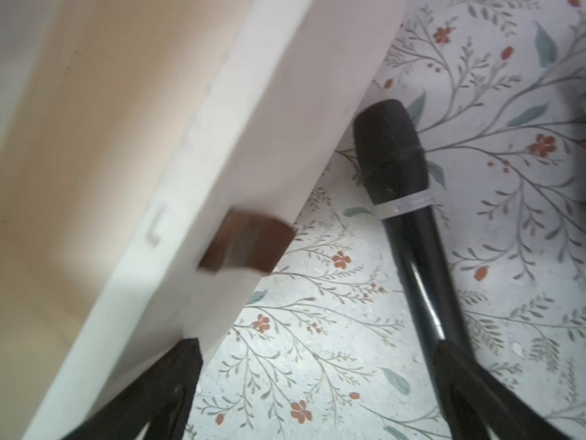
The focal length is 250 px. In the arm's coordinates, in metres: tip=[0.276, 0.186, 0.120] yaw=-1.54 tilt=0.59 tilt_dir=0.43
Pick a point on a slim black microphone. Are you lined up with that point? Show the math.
Slim black microphone: pixel (405, 190)
Where the gripper would land: (351, 293)
Gap right in the picture ≈ 0.040 m
Gap up in the picture ≈ 0.071 m
Picture right, in the arm's axes = (cos(yaw), sin(yaw)) = (cos(-1.54), sin(-1.54)) = (0.031, -1.000)
Picture up, in the arm's axes = (-sin(yaw), cos(yaw)) = (1.000, 0.031)
Move = gap right × picture right + gap up × picture up = 0.040 × (0.031, -1.000) + 0.071 × (1.000, 0.031) = (0.072, -0.038) m
New position = tip + move = (0.276, 0.186) + (0.072, -0.038) = (0.348, 0.148) m
Distance to move = √(0.072² + (-0.038)²) = 0.081 m
Lined up (within 0.02 m)? 0.081 ≥ 0.02, so no
